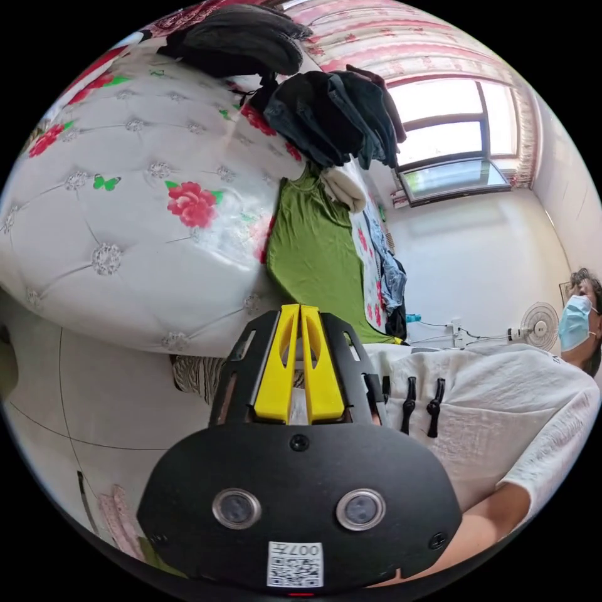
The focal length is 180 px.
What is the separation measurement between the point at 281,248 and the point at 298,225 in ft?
0.392

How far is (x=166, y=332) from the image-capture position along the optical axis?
0.628ft

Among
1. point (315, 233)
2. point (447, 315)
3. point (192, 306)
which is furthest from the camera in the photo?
point (447, 315)

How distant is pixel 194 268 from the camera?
8.74 inches

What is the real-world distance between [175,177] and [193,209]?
0.073m

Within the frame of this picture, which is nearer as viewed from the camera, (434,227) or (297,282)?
(297,282)

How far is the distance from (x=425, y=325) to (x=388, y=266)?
1182 millimetres

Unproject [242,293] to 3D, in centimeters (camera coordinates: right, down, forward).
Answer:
(-10.2, -2.0, 28.6)

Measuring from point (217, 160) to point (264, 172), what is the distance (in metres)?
0.146

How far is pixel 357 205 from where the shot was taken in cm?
80.0

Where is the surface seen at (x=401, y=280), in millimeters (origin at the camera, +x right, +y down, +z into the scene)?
(816, -208, 1318)

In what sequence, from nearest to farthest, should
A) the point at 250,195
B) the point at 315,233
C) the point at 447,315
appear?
the point at 250,195
the point at 315,233
the point at 447,315

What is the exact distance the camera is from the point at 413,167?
1.791 meters

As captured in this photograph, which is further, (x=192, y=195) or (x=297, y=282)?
(x=297, y=282)

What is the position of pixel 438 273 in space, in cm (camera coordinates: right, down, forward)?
(176.8, -42.7, 188.5)

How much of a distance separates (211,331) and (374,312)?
0.950 m

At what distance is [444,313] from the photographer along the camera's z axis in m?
1.766

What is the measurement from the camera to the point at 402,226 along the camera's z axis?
2.263m

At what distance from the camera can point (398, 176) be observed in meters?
1.923

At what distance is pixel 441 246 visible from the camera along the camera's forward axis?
1878 mm

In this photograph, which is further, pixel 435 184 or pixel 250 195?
pixel 435 184

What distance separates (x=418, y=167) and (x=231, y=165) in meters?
2.923

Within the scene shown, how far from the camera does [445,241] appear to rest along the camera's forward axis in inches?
72.59
